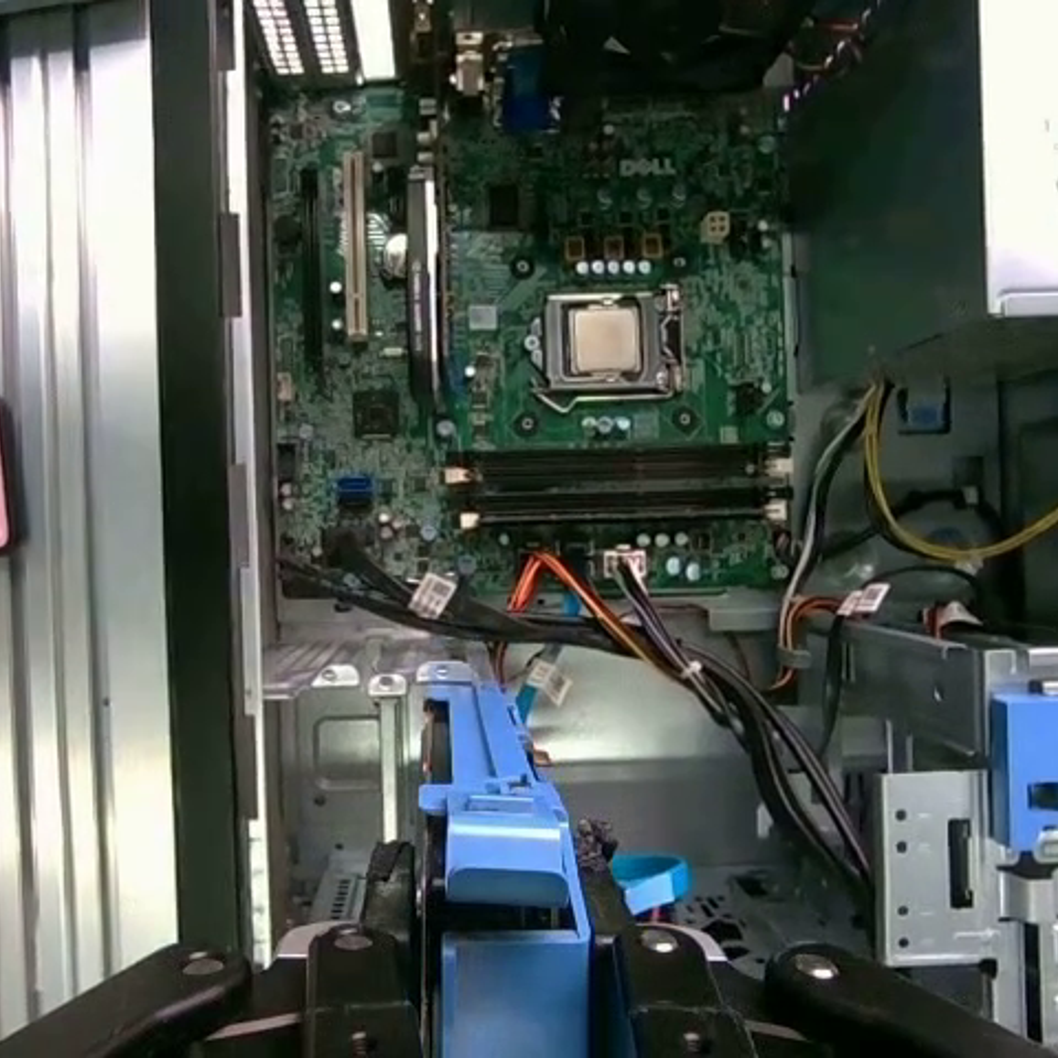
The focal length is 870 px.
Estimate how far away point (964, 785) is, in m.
0.268
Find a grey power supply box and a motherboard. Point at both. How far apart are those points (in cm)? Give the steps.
Grey power supply box: at (968, 166), depth ≈ 27.9 cm
Motherboard: at (532, 347), depth ≈ 41.0 cm
Offset in the image plane ≈ 13.1 cm
Depth offset = 41.0 - 27.9 = 13.1 cm
Total distance = √(offset in the image plane² + depth offset²) = √(13.1² + 13.1²) = 18.5 cm
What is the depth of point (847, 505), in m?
0.422
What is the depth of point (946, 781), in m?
0.268
